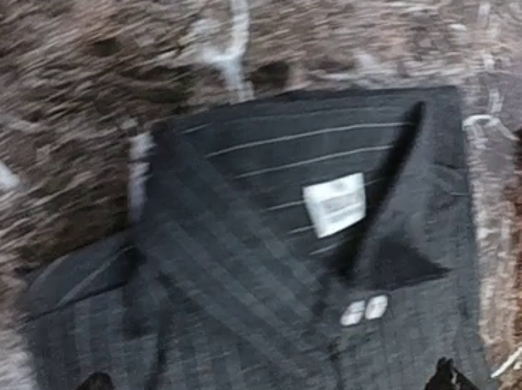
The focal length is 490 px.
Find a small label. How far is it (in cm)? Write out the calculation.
Position in the image: (335, 202)
Endpoints: (331, 181), (344, 228)
Apparent size = sqrt((344 - 331)^2 + (228 - 181)^2) = 49 px
Physical size: about 2.2 cm
Depth = focal length * physical size / apparent size = 490 * 2.2 / 49 = 22.0 cm
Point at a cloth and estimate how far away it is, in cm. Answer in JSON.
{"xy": [276, 308], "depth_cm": 18.2}
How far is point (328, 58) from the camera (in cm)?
26.3
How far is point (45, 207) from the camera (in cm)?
17.9
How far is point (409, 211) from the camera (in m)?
0.24
